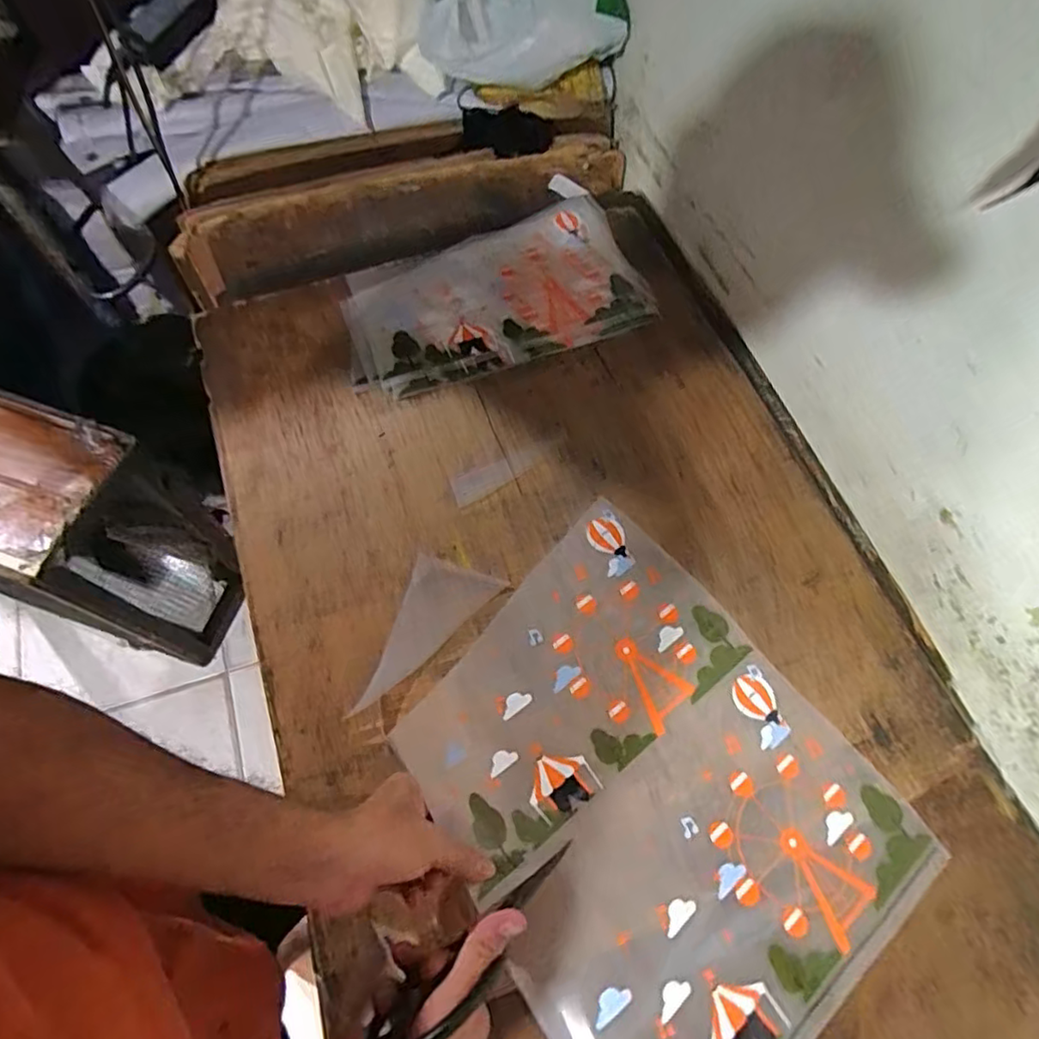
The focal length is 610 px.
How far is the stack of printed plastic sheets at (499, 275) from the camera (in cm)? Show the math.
Endpoints: (350, 371), (616, 244)
Physical span ≈ 37.8 cm
Apparent span = √((616 − 350)² + (371 − 244)²) = 295 px
Distance from the camera = focal length × physical span ÷ apparent span = 610 × 37.8 ÷ 295 = 78.2 cm
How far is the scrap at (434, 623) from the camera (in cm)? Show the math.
Endpoints: (347, 717), (496, 577)
Physical span ≈ 19.6 cm
Apparent span = √((496 − 347)² + (717 − 577)²) = 204 px
Distance from the camera = focal length × physical span ÷ apparent span = 610 × 19.6 ÷ 204 = 58.6 cm
